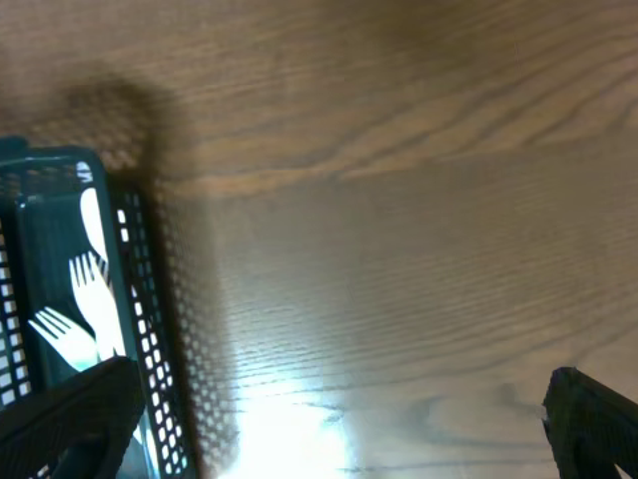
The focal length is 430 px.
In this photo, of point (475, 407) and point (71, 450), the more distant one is point (475, 407).
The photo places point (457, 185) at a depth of 12.8 inches.
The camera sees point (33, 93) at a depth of 13.4 inches.
